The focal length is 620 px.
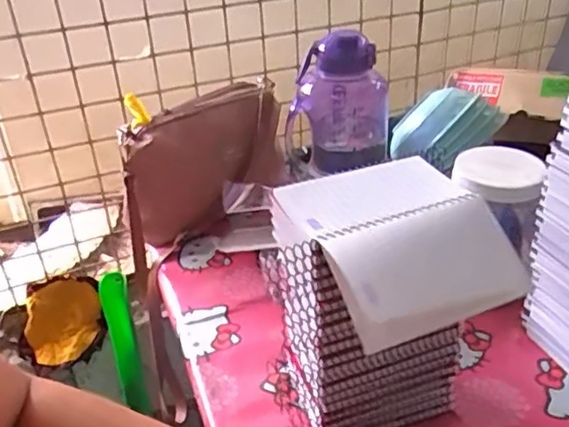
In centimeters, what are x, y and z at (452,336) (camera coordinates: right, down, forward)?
(14.3, 10.4, 52.0)

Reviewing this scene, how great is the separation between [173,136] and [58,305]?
0.38 metres

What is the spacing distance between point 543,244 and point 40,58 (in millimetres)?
648

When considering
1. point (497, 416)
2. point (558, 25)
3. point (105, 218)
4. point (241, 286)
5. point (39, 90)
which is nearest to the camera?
point (497, 416)

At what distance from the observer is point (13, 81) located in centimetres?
80.8

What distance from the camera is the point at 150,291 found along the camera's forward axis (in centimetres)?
80.9

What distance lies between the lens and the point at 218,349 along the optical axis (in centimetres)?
65.9

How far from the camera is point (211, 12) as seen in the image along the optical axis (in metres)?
0.85

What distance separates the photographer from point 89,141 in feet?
2.89

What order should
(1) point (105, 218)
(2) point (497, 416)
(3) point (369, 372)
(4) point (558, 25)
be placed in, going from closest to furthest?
(3) point (369, 372)
(2) point (497, 416)
(1) point (105, 218)
(4) point (558, 25)

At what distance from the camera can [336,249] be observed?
0.41 m

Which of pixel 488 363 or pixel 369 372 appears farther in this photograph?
pixel 488 363

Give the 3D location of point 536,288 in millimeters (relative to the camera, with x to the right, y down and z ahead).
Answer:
(255, 76, 616)

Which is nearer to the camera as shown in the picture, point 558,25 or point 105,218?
point 105,218

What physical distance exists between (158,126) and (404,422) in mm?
449

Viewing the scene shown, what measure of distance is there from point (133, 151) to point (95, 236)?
0.24 m

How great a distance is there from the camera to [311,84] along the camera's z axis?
79.4 cm

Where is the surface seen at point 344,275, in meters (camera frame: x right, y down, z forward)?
(0.038, 0.039, 0.389)

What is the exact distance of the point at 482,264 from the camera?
0.40 meters

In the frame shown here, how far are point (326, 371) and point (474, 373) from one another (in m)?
0.20

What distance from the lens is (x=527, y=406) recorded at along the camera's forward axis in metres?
0.57

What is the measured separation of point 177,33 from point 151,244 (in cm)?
29.2

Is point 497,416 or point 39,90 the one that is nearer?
point 497,416
